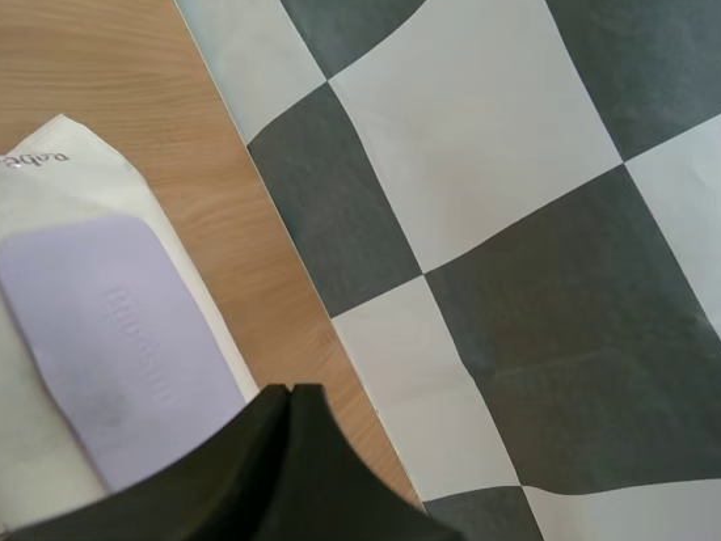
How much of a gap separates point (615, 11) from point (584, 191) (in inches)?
3.24

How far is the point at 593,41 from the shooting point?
0.777 feet

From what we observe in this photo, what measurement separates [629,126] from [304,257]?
239 mm

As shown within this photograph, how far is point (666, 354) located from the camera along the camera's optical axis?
0.244 metres

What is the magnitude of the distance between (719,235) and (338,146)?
236 millimetres

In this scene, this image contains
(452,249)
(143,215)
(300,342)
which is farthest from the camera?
(300,342)

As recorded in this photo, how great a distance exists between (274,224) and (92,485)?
0.802 ft

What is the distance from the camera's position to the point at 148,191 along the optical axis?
9.34 inches

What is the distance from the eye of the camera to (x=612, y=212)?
0.803ft

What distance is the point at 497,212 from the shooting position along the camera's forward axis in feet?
0.973

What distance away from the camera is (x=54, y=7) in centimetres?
31.7

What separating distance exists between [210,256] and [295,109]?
0.128 metres

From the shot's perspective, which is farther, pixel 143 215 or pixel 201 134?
pixel 201 134

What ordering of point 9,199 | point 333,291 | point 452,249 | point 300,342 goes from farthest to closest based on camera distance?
1. point 333,291
2. point 300,342
3. point 452,249
4. point 9,199

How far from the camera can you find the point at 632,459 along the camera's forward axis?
10.66 inches

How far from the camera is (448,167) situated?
317mm

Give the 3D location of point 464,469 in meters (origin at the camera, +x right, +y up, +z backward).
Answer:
(0.073, -0.140, -0.359)

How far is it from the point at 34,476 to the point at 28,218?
3.62 inches

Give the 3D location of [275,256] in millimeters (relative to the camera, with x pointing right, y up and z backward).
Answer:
(-63, 11, -376)

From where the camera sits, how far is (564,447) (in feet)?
0.983

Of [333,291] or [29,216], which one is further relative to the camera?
[333,291]

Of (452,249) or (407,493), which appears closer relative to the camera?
(452,249)

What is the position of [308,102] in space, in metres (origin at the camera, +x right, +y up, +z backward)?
(-0.038, 0.123, -0.368)
